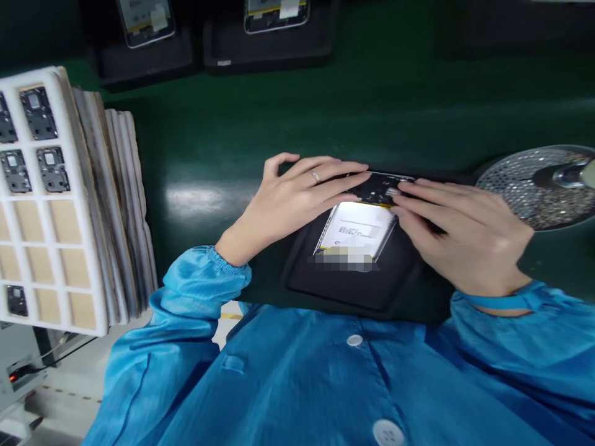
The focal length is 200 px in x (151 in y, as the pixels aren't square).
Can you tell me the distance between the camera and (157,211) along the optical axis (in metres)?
0.291

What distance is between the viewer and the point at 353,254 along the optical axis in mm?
290

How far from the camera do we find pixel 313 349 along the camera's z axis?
0.825ft

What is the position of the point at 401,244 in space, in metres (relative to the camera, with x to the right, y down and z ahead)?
(0.120, 0.036, 0.291)

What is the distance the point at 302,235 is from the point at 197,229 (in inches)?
6.47

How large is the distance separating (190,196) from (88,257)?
174mm

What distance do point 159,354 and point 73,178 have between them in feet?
0.954

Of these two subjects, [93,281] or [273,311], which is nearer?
[93,281]

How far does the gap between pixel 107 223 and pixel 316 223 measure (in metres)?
0.281

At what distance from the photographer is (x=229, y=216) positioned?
0.953 feet

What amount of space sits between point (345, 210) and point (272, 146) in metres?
0.148

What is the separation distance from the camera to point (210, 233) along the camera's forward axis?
0.975 ft

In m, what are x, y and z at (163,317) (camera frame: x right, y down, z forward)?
(-0.177, 0.170, 0.228)

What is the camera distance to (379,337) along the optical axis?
27.6cm

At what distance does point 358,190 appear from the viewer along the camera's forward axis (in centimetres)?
26.4

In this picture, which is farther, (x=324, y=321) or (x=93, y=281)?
(x=324, y=321)

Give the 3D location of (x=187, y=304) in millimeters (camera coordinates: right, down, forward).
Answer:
(-144, 145, 235)

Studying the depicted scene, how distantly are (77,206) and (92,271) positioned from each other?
11.3cm

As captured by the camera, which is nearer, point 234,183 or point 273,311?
point 234,183

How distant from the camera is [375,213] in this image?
0.284 metres

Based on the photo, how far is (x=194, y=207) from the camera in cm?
28.4
